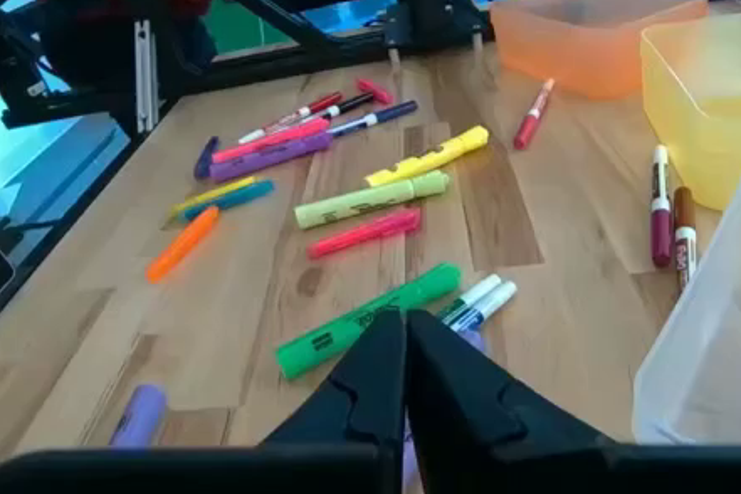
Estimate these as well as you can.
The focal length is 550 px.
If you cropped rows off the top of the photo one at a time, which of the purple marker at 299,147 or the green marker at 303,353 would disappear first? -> the purple marker
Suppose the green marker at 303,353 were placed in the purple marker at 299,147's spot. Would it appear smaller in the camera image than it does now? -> yes
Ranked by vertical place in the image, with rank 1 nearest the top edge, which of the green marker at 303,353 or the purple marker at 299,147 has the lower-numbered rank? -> the purple marker
